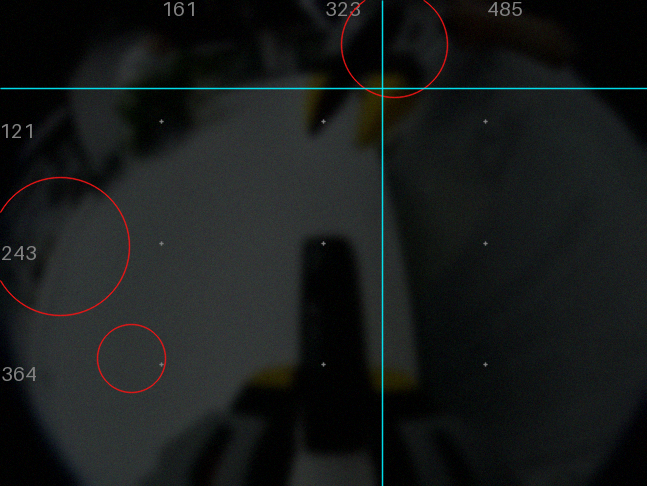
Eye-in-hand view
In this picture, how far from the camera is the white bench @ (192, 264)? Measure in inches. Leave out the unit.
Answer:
6.7
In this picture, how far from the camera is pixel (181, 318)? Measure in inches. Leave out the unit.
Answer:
5.5
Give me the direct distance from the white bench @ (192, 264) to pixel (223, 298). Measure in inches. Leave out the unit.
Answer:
2.2
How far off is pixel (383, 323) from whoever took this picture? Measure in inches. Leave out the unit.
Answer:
5.6
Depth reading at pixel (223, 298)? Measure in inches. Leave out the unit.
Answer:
6.0
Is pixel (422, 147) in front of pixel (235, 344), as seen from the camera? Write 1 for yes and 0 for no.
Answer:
0
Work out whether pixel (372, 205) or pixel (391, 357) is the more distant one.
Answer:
pixel (372, 205)
